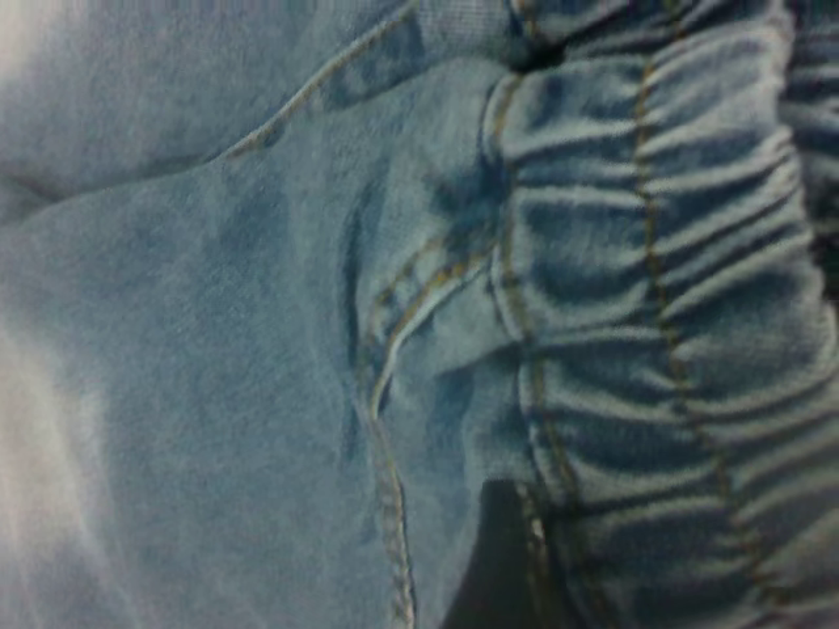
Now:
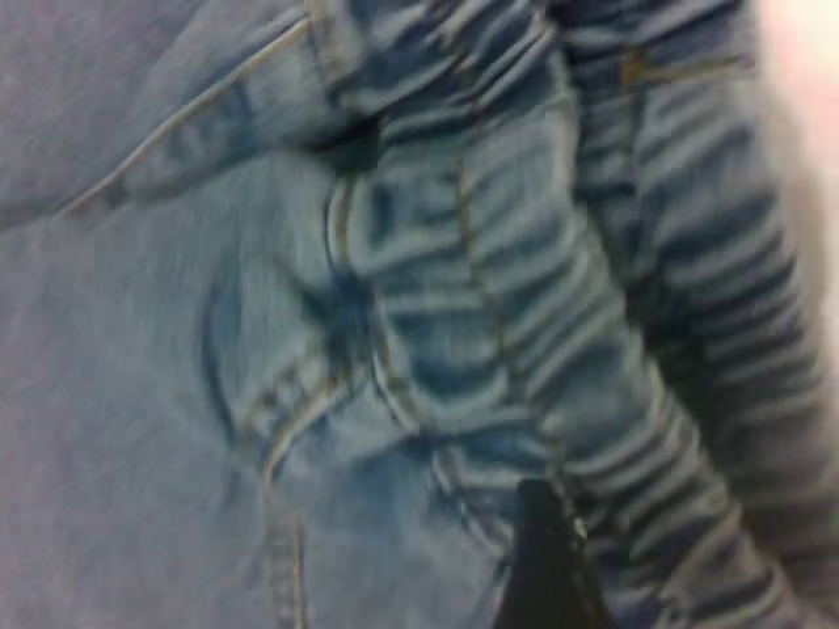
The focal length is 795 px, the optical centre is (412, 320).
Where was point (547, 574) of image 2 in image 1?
on the gripper
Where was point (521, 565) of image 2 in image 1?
on the gripper
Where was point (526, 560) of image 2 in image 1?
on the gripper
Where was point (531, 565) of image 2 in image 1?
on the gripper
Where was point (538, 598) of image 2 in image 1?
on the gripper
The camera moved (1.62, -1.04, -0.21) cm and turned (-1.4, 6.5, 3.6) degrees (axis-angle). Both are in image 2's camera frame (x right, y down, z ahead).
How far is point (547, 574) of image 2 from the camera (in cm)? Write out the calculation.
Same point in image 1: it moves with the camera, so can't triangulate
Depth by eye ≈ 9.5 cm
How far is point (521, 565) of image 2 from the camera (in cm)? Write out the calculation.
Same point in image 1: it moves with the camera, so can't triangulate
Depth by eye ≈ 9.7 cm
